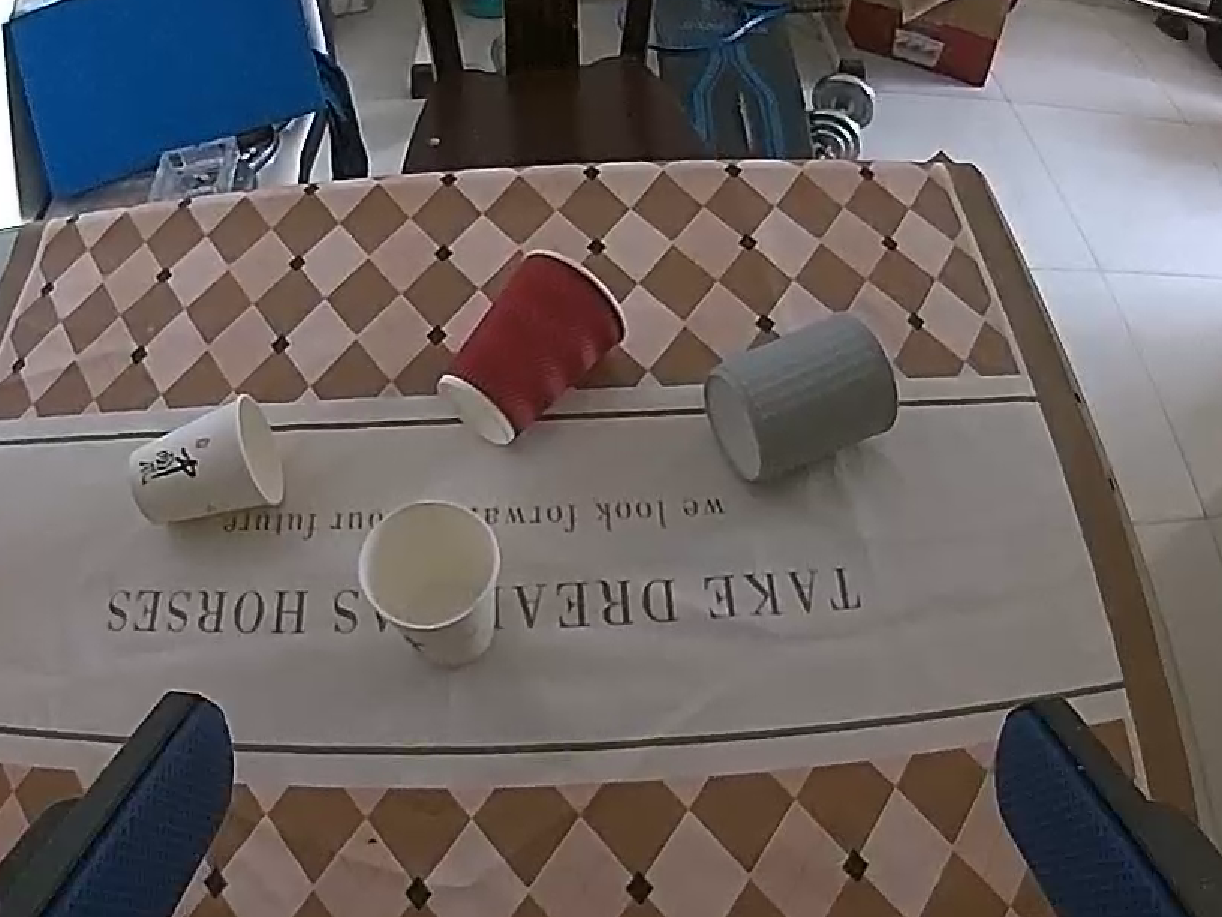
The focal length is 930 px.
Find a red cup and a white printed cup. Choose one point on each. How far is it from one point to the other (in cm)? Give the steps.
Red cup: at (530, 346), depth: about 56.8 cm
White printed cup: at (205, 463), depth: about 52.4 cm
Gap across the image: about 20.9 cm
Depth gap = 56.8 - 52.4 = 4.4 cm
Total distance = sqrt(gap across the image^2 + depth gap^2) = sqrt(20.9^2 + 4.4^2) = 21.4 cm
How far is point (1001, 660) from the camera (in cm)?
52.5
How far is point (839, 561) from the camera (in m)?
0.56
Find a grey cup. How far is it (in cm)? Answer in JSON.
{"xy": [800, 399], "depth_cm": 54.1}
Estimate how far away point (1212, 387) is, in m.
1.53
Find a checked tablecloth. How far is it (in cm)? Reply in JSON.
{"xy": [560, 905], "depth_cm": 44.7}
